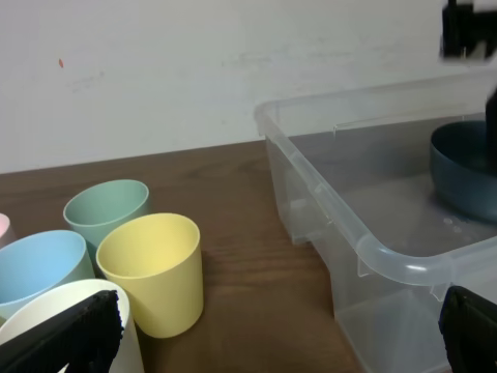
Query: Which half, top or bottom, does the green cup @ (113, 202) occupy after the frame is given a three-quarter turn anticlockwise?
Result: top
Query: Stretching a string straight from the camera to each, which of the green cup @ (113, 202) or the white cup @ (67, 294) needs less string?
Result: the white cup
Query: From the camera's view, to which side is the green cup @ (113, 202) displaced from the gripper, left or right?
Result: left
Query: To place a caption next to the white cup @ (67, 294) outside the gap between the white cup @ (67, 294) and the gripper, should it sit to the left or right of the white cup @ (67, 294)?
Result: left
